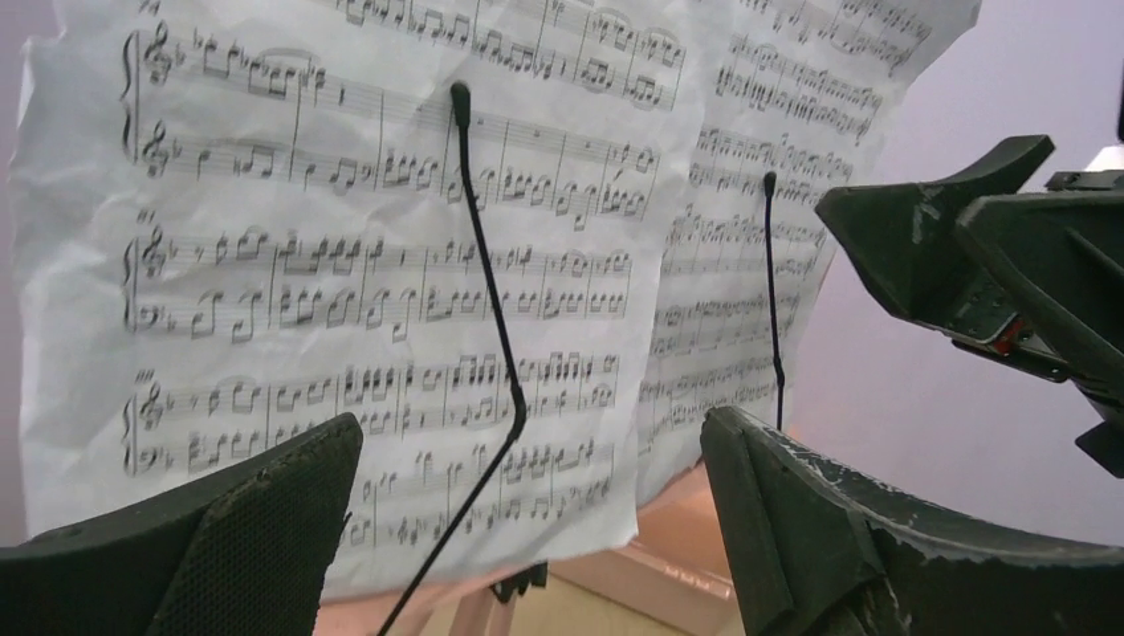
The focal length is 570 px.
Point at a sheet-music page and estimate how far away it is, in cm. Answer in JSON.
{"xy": [251, 278], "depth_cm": 15.2}
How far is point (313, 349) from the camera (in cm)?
16.9
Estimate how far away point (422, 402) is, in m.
0.196
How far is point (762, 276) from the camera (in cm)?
33.3
